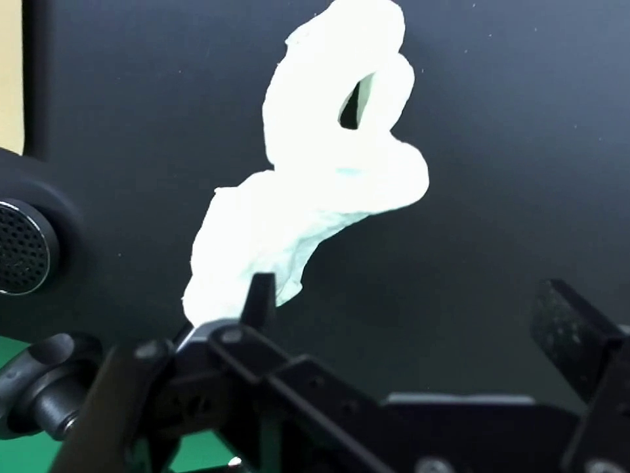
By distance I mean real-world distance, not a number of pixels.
distance from the point at <9, 308> to the point at <145, 188> is roughly 8.2 inches
Relative to the camera, the point at <470, 56> sits at a depth of 14.5 inches.
In this image, the depth of the point at <426, 37> is roughly 14.5 inches.
